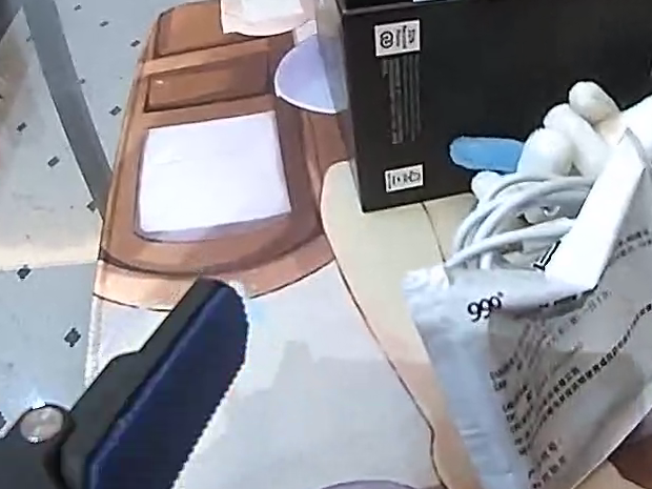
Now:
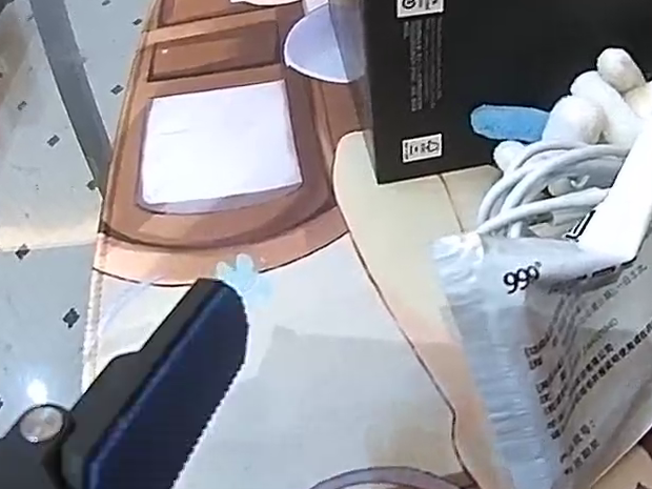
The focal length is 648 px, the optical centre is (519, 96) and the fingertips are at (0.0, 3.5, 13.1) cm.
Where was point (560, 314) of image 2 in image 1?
[525, 340]
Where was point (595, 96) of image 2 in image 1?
[567, 128]
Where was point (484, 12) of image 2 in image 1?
[460, 48]
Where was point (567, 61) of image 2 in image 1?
[542, 93]
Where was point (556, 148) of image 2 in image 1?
[528, 180]
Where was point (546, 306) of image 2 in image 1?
[511, 332]
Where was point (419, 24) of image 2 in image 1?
[397, 62]
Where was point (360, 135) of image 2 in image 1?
[345, 165]
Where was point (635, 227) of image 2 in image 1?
[597, 257]
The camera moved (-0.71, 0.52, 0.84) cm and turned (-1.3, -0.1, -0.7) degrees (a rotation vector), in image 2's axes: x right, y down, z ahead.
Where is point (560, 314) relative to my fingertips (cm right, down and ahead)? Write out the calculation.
Same point in image 1: (525, 340)
Lens distortion: small
With the camera's turn undone = (525, 340) rotated by (1.3, 0.1, 0.7) degrees = (523, 323)
Shift in x = 523 - 560 = -37 px
Pixels from centre = 523 - 519 = 4 px
Depth = (focal length * move right - pixels from centre * move ahead) / shift = (648 * (-0.71) - 4 * 0.84) / (-37) = (-460.08 - 3.36) / (-37) = -463.44 / (-37) = 12.5 cm
Right of the camera ≈ 0.8 cm
Down from the camera ≈ 4.4 cm
Offset = (right, down, depth) - fingertips = (0.8, 4.4, 12.5) - (0.0, 3.5, 13.1) = (0.8, 0.9, -0.6) cm
Between the fingers? yes
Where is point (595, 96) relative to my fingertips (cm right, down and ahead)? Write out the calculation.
Same point in image 1: (567, 128)
Lens distortion: small
With the camera's turn undone = (567, 128) rotated by (1.3, 0.1, 0.7) degrees = (568, 114)
Shift in x = 568 - 595 = -27 px
Pixels from centre = 568 - 519 = 49 px
Depth = (focal length * move right - pixels from centre * move ahead) / shift = (648 * (-0.71) - 49 * 0.84) / (-27) = (-460.08 - 41.16) / (-27) = -501.24 / (-27) = 18.6 cm
Right of the camera = (x - centre x) * depth / focal length = (595 - 519) * 18.6 / 648 = 2.2 cm
Down from the camera = (y - centre y) * depth / focal length = (96 - 96) * 18.6 / 648 = 0.0 cm
Offset = (right, down, depth) - fingertips = (2.2, 0.0, 18.6) - (0.0, 3.5, 13.1) = (2.2, -3.5, 5.5) cm
Between the fingers? no
